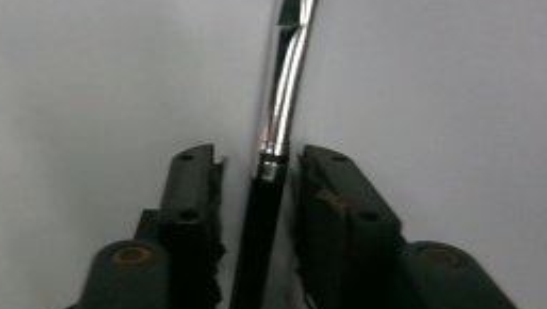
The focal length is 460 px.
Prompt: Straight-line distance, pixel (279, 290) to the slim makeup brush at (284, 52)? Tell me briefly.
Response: roughly 5.6 cm

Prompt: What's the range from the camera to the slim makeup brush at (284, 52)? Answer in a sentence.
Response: It's about 10.7 cm away.

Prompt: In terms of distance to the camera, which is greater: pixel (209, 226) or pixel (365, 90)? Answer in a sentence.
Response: Pixel (365, 90) is further.

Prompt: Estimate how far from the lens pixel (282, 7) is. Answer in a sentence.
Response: I'd estimate 10.6 cm.

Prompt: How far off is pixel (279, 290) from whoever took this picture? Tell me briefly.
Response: Somewhere near 11.2 cm.

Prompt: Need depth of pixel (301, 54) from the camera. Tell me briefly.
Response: About 10.7 cm.

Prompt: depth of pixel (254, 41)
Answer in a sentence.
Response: I'd estimate 10.7 cm.

